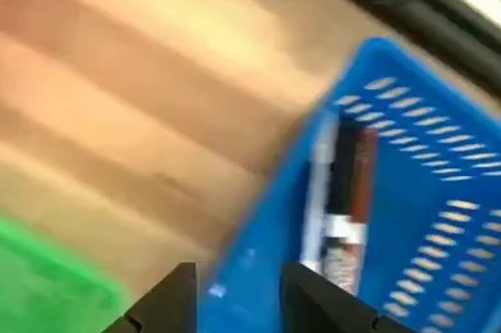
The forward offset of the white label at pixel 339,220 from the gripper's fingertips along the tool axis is 8.8 centimetres.
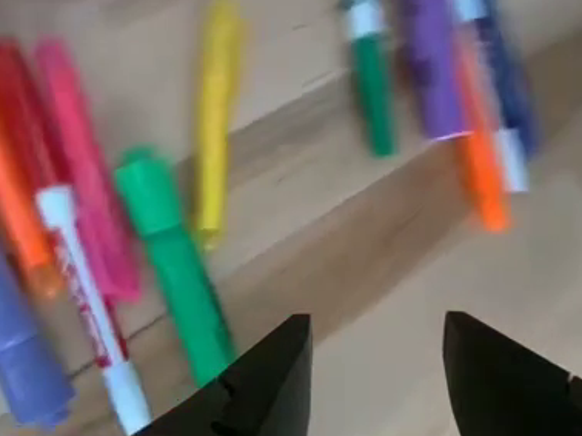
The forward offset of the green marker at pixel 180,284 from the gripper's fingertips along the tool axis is 5.8 centimetres.
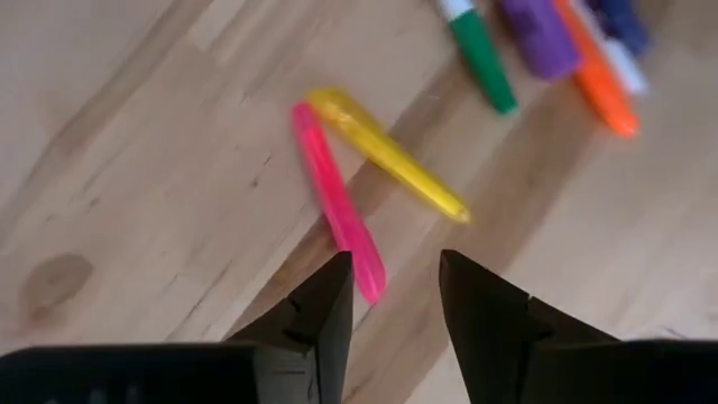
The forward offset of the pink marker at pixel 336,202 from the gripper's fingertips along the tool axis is 4.8 centimetres.
